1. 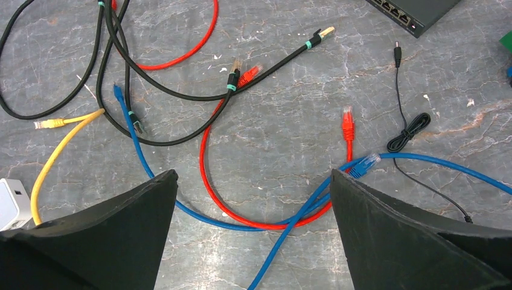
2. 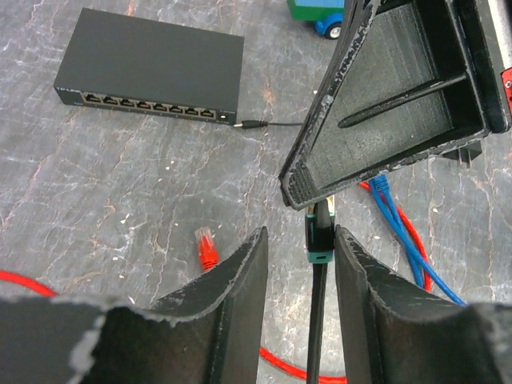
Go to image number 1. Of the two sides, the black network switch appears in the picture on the right.
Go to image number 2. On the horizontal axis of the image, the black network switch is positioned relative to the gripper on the left.
